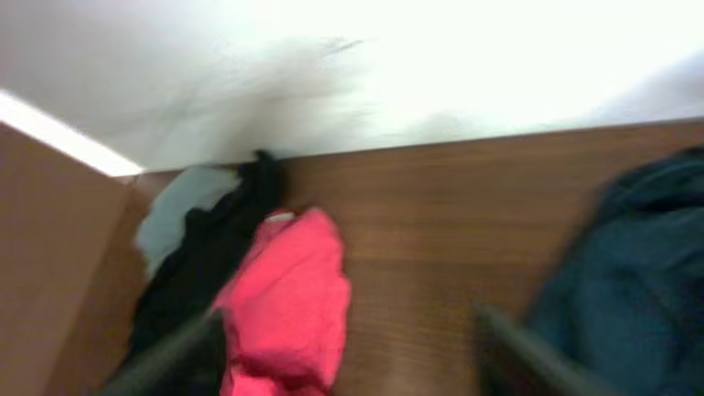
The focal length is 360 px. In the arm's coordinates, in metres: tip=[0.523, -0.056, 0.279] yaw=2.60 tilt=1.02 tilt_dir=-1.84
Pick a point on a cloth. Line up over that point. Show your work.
Cloth: pixel (282, 301)
Going straight down, the gripper lands at: (474, 376)
Offset right in the image ≈ -0.187 m
Offset up in the image ≈ 0.073 m
Image right, in the arm's axes = (cos(yaw), sin(yaw)) = (cos(2.60), sin(2.60)) = (-0.857, 0.516)
Image up, in the arm's axes = (-sin(yaw), cos(yaw)) = (-0.516, -0.857)
Move = offset right × image right + offset up × image up = -0.187 × (-0.857, 0.516) + 0.073 × (-0.516, -0.857) = (0.123, -0.159) m
Target = tip + move = (0.523, -0.056) + (0.123, -0.159) = (0.646, -0.215) m
Distance to move = √(0.123² + (-0.159)²) = 0.201 m
Lined up already (within 0.02 m)? 0.201 ≥ 0.02, so no
